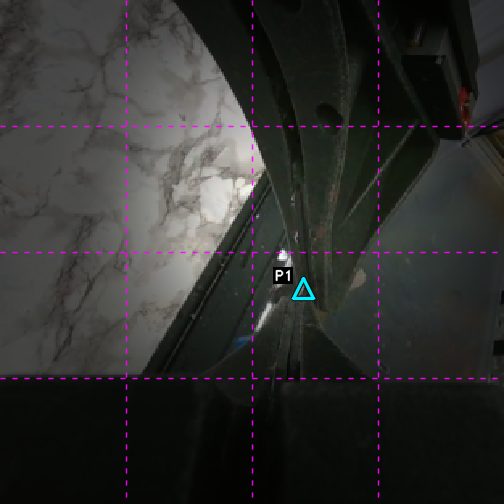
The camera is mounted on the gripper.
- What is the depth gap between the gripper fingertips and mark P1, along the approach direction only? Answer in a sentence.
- Only counting the approach direction, mark P1 is forward of the fingertip plane by 0.8 centimetres.
